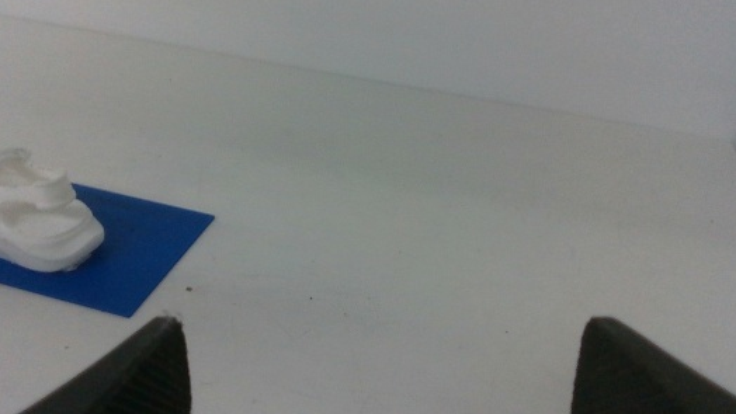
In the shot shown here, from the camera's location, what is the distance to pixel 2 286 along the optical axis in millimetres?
329

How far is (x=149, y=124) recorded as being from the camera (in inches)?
20.06

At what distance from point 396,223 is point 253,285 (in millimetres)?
115

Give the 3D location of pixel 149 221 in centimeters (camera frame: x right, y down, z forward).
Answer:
(-13.7, 0.9, 39.4)

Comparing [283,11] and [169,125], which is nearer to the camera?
[169,125]

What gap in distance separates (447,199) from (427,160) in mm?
60

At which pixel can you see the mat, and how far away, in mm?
(146, 247), 372 mm

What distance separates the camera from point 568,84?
0.600 m

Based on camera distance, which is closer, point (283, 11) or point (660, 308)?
point (660, 308)

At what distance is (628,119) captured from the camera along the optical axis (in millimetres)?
609

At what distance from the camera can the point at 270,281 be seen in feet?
1.181

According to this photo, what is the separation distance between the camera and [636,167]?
21.59 inches

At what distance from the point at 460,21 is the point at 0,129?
397 millimetres

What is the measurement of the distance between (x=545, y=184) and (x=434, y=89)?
0.573 ft

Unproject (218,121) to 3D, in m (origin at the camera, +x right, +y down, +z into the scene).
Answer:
(-0.125, -0.072, 0.526)

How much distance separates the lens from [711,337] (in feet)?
1.209

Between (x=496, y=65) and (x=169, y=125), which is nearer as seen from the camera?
(x=169, y=125)

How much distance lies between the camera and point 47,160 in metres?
0.443
